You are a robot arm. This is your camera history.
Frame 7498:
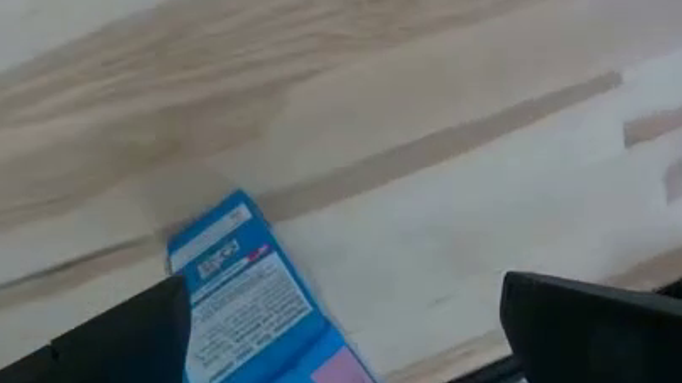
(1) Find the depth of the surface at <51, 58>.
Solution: ~7.7 in.
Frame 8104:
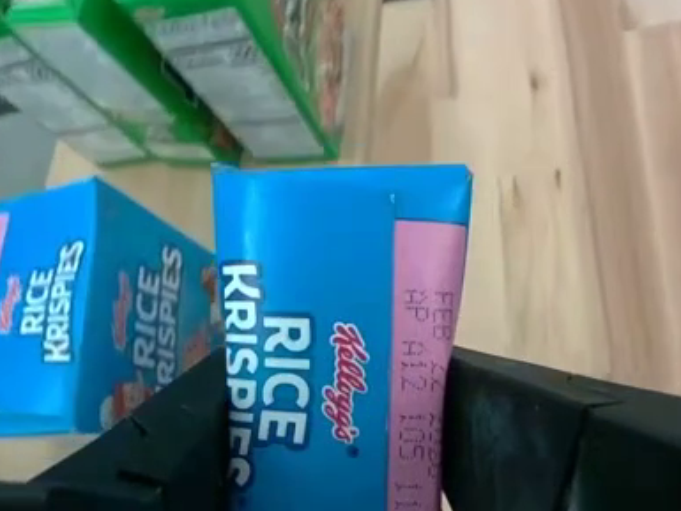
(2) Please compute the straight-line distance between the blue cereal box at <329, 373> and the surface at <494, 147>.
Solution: ~14.6 in.
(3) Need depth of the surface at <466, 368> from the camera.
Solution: ~3.4 in.
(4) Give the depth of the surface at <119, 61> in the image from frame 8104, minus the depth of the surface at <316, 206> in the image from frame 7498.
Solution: -1.8 in.
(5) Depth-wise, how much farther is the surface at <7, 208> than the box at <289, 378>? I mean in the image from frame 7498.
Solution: ~2.9 in.
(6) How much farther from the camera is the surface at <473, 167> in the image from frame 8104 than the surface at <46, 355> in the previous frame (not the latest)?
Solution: 14.1 in.
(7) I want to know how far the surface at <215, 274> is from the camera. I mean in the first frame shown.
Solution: ~7.3 in.
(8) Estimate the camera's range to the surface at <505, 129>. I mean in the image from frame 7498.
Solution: ~11.0 in.
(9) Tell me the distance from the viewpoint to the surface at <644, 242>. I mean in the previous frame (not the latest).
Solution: ~13.6 in.
